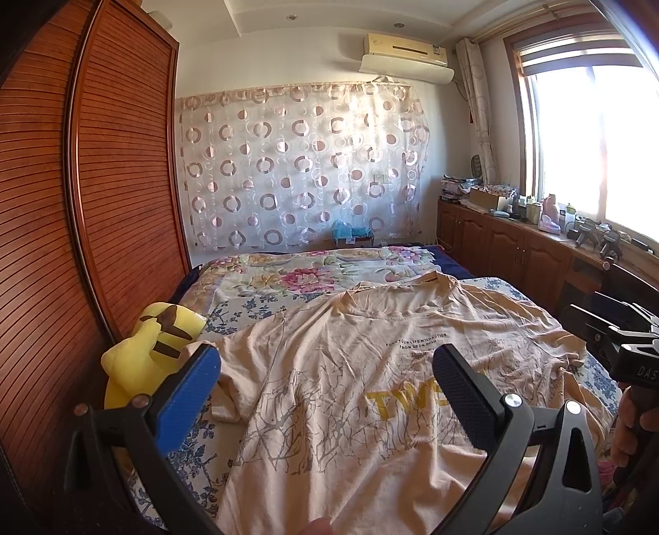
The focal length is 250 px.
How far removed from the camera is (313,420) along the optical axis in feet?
0.79

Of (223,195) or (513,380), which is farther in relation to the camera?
(223,195)

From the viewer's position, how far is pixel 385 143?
1.96 meters

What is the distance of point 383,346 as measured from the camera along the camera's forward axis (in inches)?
14.14

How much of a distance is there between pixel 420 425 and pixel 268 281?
1.10m

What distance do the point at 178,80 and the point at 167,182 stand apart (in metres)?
1.53

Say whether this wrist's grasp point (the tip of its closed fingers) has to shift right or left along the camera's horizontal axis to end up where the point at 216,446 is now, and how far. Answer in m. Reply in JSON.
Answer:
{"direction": "left", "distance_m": 0.121}

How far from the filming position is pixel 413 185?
2096 millimetres

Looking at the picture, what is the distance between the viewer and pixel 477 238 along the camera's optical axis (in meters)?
1.72

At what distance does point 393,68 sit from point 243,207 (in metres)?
1.82

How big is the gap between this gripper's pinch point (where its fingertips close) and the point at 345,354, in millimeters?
235

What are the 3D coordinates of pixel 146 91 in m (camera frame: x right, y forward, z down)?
(-0.795, 0.671, -0.796)

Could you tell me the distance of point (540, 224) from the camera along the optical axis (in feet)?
3.89

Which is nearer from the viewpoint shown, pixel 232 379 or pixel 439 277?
pixel 232 379

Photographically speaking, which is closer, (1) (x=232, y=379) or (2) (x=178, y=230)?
(1) (x=232, y=379)

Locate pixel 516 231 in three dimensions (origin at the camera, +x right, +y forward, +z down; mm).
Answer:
(1215, 1282, -267)

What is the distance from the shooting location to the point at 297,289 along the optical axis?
1.16 meters

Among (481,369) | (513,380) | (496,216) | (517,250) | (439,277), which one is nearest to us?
(513,380)

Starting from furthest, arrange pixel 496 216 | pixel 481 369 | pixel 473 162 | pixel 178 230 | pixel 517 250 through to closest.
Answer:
pixel 473 162 → pixel 496 216 → pixel 517 250 → pixel 178 230 → pixel 481 369

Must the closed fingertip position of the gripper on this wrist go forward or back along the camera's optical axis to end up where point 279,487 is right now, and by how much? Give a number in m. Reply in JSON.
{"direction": "forward", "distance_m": 0.036}

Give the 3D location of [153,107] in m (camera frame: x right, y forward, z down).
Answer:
(-0.802, 0.771, -0.769)

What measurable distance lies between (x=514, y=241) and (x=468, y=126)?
4.756 ft

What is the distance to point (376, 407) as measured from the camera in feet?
0.84

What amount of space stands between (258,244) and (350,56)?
6.398 ft

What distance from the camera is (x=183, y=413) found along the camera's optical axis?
0.07 meters

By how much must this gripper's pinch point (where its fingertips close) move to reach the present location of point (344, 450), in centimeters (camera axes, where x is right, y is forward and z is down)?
(1.7, 7.8, 14.2)
